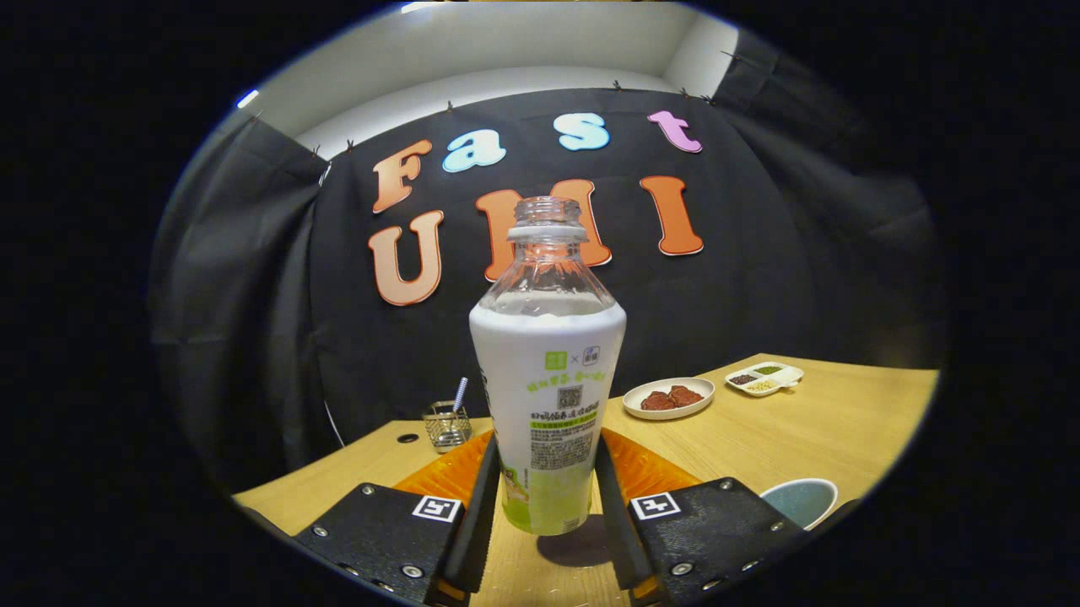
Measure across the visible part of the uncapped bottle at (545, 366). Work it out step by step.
Real span: about 4.9 cm
Opposite edges: (483, 378), (619, 352)
Span in pixels = sqrt((619 - 483)^2 + (378 - 352)^2) = 138 px
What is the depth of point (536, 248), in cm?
9.5
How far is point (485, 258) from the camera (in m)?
0.708
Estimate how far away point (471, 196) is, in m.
0.719
